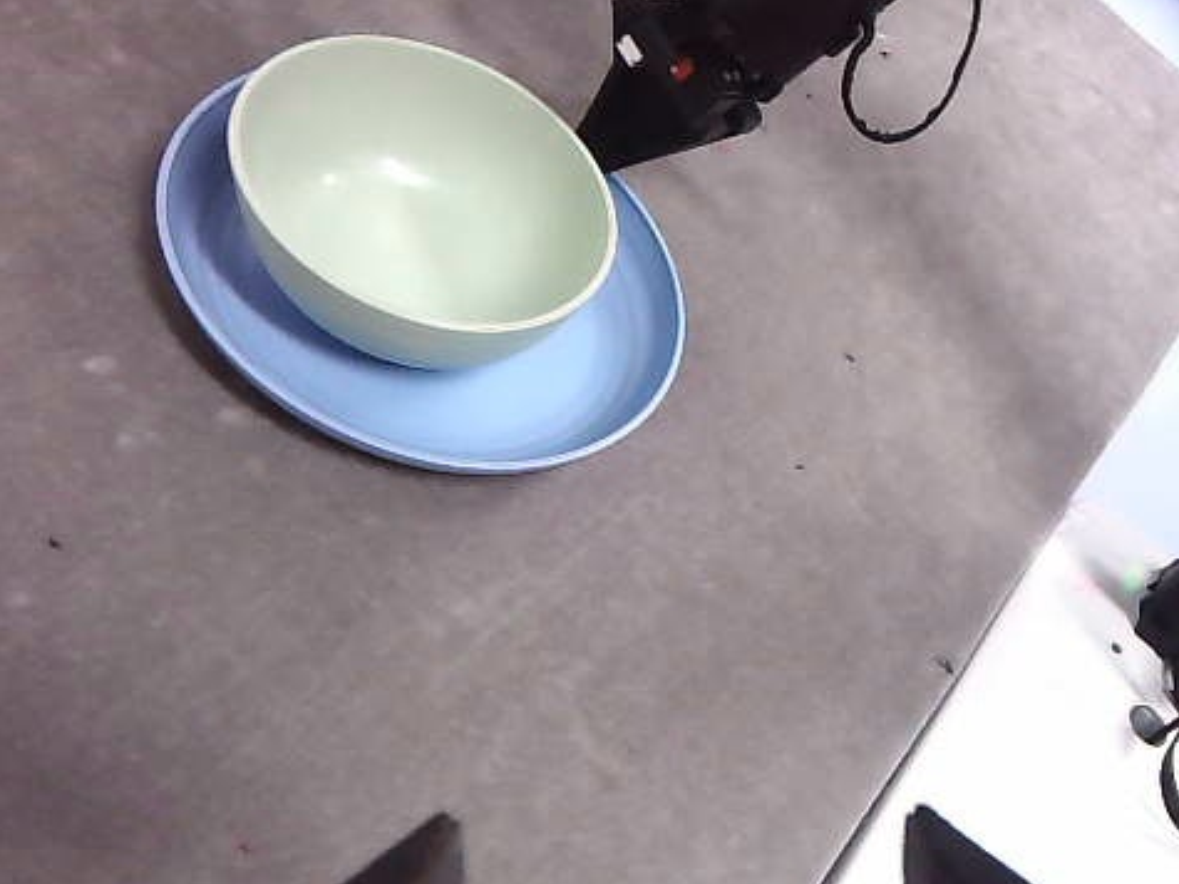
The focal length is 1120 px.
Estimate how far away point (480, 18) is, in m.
0.55
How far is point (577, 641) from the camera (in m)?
0.41
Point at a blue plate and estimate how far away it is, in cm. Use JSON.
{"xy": [554, 403], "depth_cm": 45.1}
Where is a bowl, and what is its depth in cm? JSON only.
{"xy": [428, 209], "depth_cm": 46.9}
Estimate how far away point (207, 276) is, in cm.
39.7
